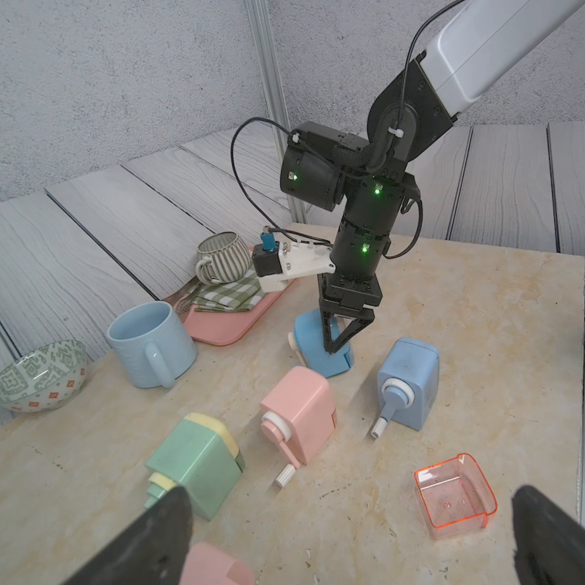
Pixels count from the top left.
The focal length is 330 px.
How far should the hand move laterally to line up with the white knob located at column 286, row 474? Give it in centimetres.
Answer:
To be in line with the white knob located at column 286, row 474, the fingertips should slide 5.5 cm to the left.
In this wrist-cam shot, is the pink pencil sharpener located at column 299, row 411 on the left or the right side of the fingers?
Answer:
Relative to the end effector, the pink pencil sharpener located at column 299, row 411 falls on the left.
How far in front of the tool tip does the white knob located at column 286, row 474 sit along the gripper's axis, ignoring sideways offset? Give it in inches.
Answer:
In the pointing direction, the distance still to close between the jaws and the white knob located at column 286, row 474 is 6.3 in.
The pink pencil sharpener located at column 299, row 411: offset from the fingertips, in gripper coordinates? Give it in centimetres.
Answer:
The TCP reaches the pink pencil sharpener located at column 299, row 411 after a tool-frame translation of 4.1 cm to the left, 13.9 cm down and 18.1 cm forward.
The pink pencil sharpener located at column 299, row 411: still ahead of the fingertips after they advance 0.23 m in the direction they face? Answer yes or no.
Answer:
no
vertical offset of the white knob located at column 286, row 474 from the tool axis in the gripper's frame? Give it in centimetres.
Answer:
The gripper's vertical error to the white knob located at column 286, row 474, expressed in its own frame, is 19.6 cm down.
